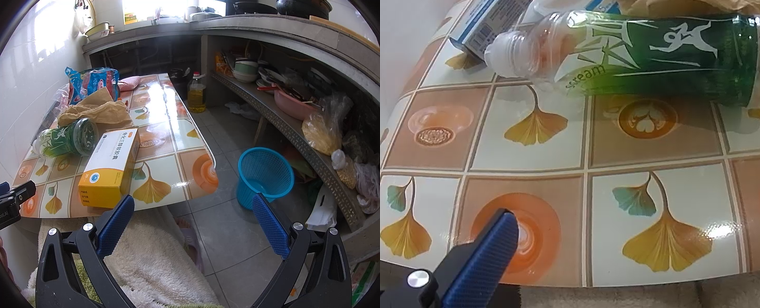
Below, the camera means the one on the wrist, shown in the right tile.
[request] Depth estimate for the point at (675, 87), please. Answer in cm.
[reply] I'd estimate 21.0 centimetres.
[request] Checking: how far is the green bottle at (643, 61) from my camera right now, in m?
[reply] Estimated at 0.205 metres.
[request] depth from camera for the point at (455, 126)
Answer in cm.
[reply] That's 28.6 centimetres.
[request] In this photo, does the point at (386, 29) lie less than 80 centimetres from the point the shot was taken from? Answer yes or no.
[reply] Yes
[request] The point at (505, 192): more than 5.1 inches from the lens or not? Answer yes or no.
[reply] Yes
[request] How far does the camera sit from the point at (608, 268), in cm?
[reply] Its depth is about 19.0 centimetres.
